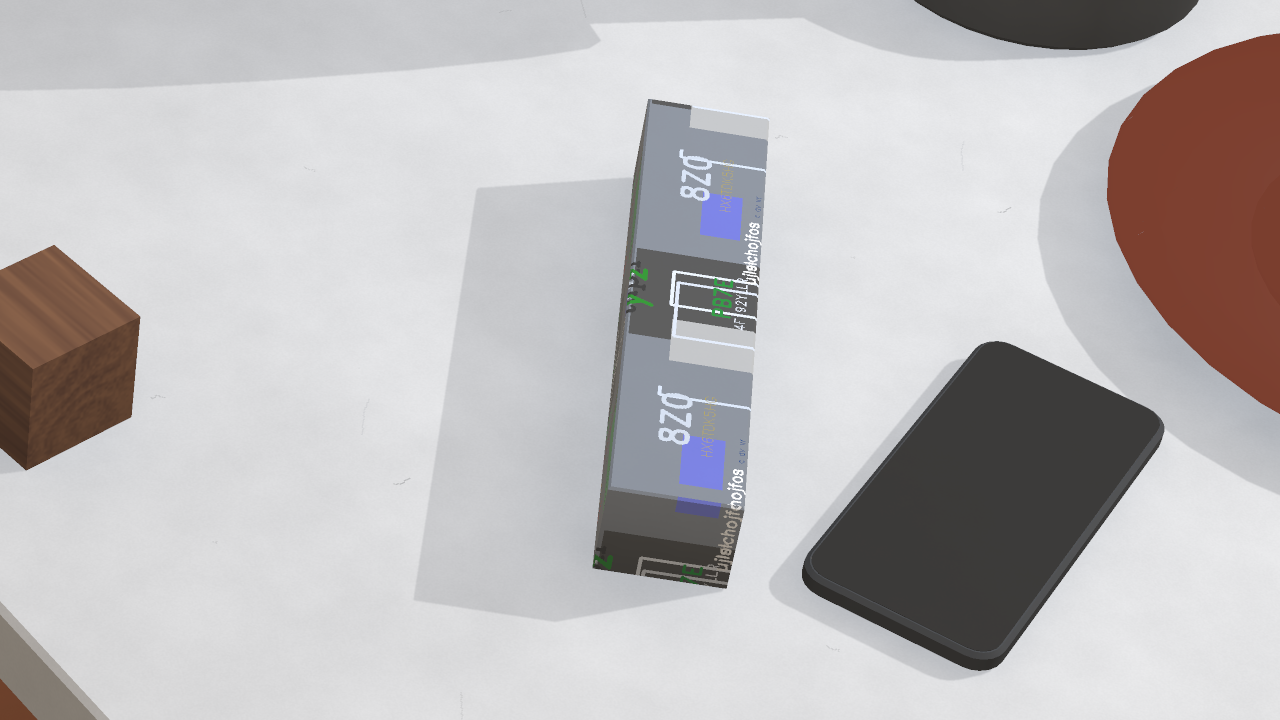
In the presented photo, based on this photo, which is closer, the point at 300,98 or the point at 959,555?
the point at 959,555

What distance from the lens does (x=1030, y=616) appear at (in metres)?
1.258

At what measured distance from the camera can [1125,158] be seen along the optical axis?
1434 mm

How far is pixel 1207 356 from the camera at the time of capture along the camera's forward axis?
1354 mm

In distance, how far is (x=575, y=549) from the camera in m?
1.259

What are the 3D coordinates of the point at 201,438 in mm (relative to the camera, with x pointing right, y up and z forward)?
(-140, -25, 1272)

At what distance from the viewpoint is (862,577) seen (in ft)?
4.124

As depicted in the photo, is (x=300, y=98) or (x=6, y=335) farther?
(x=300, y=98)

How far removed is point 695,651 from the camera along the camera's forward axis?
1.233 m

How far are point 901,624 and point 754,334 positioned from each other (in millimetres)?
113

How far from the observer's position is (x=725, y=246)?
1.328 meters

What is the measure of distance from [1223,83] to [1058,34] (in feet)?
0.212

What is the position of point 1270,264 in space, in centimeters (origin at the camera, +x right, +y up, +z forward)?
(22.5, 3.4, 141.8)

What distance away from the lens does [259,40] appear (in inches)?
56.50

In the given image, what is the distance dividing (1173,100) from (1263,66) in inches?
1.89

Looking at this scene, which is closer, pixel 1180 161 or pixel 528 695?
pixel 528 695

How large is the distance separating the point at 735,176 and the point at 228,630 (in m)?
0.261

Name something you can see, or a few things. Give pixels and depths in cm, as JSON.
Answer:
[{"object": "phone", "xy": [984, 505], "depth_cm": 129.1}]
